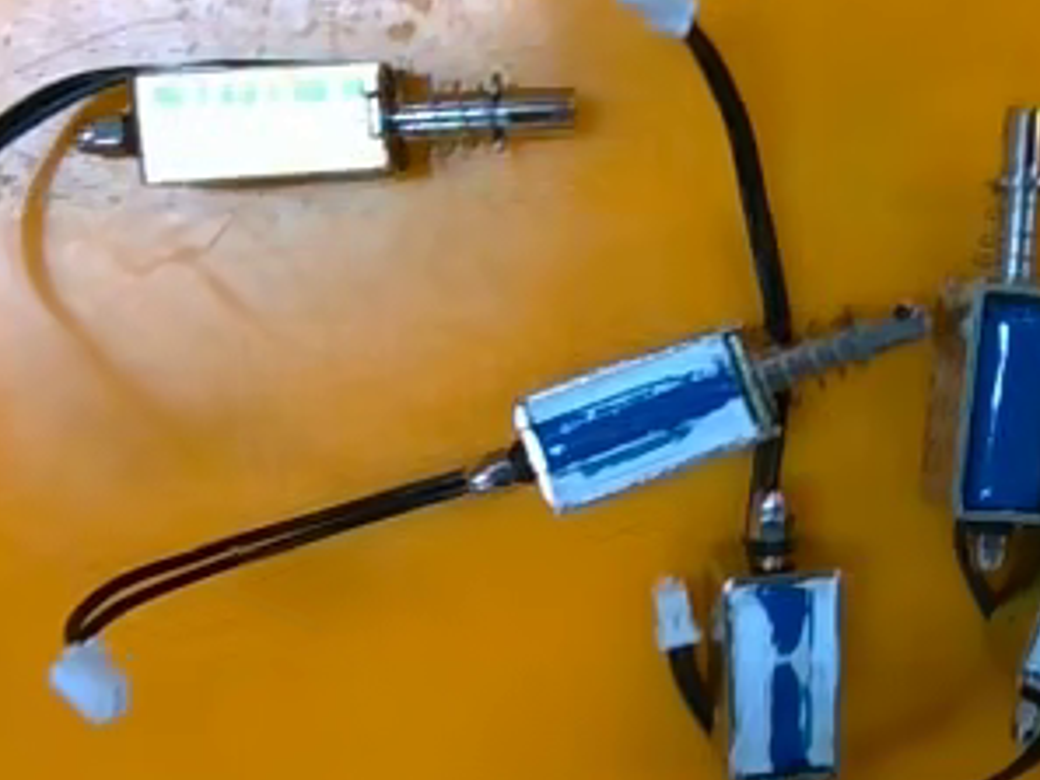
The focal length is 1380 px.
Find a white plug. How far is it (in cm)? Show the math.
Location: (92, 683)
Edges: (63, 654), (120, 711)
Size in pixels = √((120 − 63)² + (711 − 654)²) = 81 px
True size ≈ 1.1 cm
Depth = focal length × true size / size in pixels = 1380 × 1.1 / 81 = 18.7 cm
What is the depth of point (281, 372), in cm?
18.3
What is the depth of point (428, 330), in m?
0.182
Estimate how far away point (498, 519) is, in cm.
18.7
